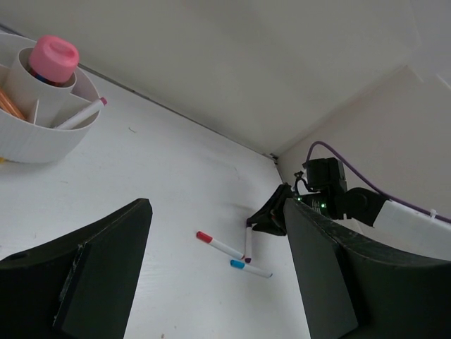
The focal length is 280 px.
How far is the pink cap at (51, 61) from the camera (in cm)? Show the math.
Real size ≈ 4.7 cm
Opposite edges: (43, 77), (64, 40)
Apparent size = √((64 - 43)² + (77 - 40)²) = 43 px
Depth = focal length × real size / apparent size = 280 × 4.7 / 43 = 30.6 cm
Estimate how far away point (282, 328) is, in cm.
55.2
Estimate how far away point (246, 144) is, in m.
0.951
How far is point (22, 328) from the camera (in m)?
0.061
